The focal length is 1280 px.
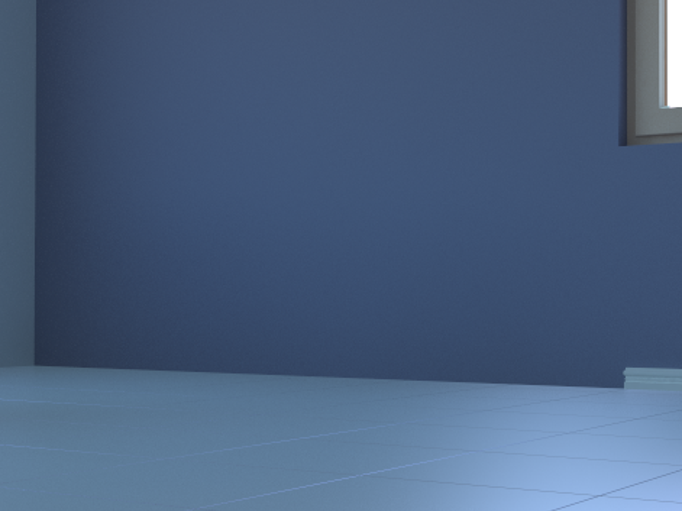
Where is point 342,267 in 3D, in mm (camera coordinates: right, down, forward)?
(7, 39, 4305)

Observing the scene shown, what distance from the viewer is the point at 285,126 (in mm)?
4462

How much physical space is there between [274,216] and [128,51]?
0.94m

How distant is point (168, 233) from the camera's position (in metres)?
4.77

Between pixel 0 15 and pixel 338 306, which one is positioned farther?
pixel 0 15

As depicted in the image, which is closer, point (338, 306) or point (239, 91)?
point (338, 306)

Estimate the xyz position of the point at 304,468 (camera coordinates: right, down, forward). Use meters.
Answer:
(-0.06, 0.33, 2.00)

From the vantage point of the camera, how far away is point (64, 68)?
5.11 meters

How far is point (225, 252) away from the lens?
15.1 ft

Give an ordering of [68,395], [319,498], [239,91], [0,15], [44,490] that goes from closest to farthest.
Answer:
[319,498], [44,490], [68,395], [239,91], [0,15]

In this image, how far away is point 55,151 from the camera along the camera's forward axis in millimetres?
5126

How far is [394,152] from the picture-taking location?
13.8ft

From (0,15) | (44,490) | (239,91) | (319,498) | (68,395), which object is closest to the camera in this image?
(319,498)

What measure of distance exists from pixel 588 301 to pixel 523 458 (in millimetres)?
1748

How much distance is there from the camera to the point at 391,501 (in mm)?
1656

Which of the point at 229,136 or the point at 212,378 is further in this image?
the point at 229,136

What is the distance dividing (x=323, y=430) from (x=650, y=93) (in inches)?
67.1

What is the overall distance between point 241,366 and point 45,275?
40.9 inches

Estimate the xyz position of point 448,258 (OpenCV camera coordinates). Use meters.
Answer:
(0.34, 0.01, 4.06)

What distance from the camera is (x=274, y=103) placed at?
4495 mm

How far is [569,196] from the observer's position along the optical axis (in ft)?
12.5

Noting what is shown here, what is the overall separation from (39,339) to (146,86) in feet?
3.60

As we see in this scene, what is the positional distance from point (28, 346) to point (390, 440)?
10.1 ft
